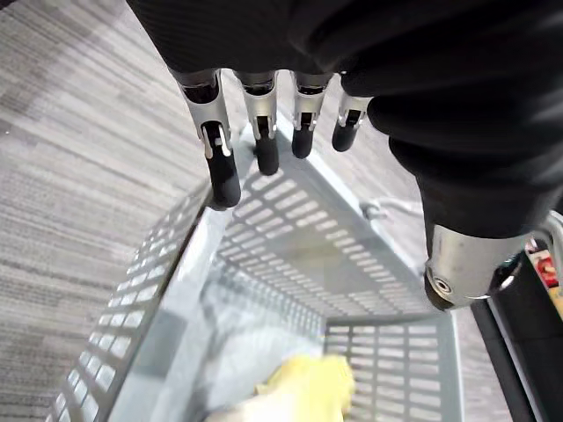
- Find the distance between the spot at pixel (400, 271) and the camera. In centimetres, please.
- 30.0 cm
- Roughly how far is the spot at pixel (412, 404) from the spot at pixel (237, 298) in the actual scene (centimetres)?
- 25.8 cm
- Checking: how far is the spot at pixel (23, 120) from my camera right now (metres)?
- 0.596 m
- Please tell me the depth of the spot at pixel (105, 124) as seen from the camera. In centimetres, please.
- 71.9 cm
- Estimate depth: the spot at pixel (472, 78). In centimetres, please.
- 5.6 cm
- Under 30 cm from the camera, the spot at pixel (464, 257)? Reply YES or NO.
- YES
